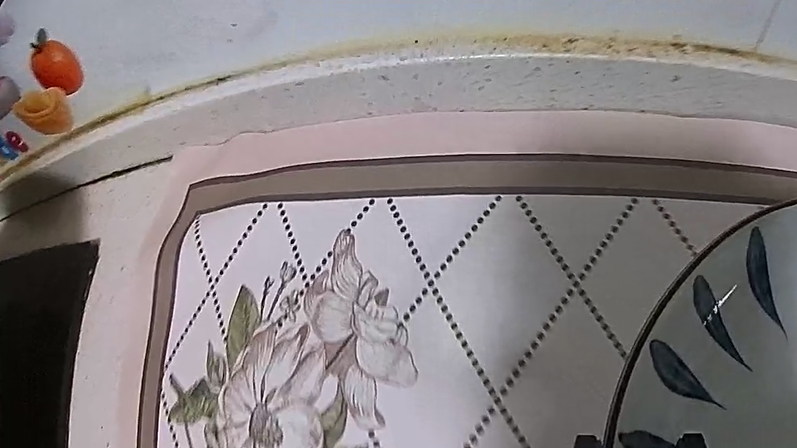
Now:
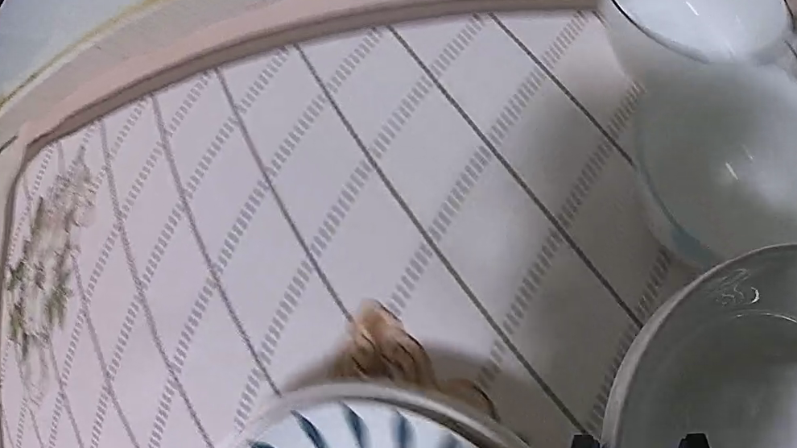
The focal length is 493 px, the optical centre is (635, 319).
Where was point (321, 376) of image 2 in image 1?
out of view
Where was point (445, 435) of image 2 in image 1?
out of view
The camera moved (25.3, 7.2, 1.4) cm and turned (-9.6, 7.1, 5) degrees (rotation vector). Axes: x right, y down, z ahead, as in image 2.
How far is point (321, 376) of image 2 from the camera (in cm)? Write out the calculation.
Same point in image 1: out of view, so can't triangulate
Depth ≈ 21.0 cm
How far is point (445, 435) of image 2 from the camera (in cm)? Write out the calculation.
Same point in image 1: out of view, so can't triangulate
Depth ≈ 19.2 cm
